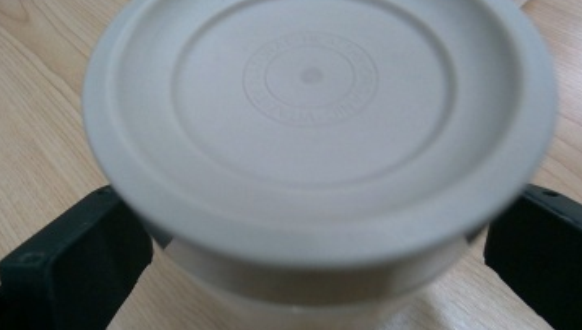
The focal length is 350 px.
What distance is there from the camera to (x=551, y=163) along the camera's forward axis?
14.7cm

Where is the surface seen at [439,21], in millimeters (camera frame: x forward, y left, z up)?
(89, -37, 36)

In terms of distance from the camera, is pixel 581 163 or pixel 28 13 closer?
pixel 581 163

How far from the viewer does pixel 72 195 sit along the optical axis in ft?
0.48

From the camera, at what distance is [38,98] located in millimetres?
180

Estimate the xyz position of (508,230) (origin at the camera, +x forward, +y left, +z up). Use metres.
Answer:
(0.081, -0.049, -0.015)

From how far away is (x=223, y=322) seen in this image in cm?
11.8

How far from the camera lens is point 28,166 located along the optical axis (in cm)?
15.6

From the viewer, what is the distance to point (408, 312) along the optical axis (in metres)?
0.12

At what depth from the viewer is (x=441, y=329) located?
0.12 m

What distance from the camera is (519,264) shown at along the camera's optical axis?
0.08 meters

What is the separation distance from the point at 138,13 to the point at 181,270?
0.283ft

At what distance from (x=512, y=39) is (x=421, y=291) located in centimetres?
8.3

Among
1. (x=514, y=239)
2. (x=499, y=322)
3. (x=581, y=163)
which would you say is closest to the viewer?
(x=514, y=239)

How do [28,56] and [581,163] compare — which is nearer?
[581,163]

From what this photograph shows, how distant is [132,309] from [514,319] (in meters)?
0.13

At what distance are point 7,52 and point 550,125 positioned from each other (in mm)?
258
